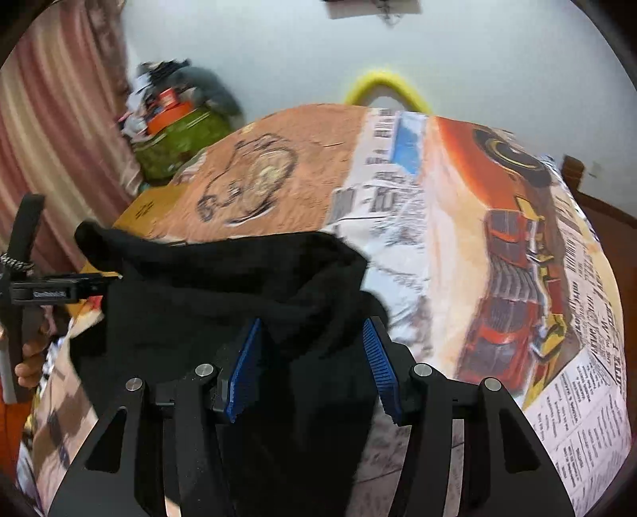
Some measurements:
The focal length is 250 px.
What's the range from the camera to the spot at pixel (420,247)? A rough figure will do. 18 cm
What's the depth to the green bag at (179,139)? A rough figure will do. 111 cm
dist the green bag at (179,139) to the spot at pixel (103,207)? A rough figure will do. 70 cm
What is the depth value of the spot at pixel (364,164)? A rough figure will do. 35 cm
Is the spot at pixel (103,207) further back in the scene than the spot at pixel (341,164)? yep
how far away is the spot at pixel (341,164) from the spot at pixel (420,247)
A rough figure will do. 23 cm
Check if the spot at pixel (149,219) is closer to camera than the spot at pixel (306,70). yep
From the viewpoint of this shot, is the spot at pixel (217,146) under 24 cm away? nope
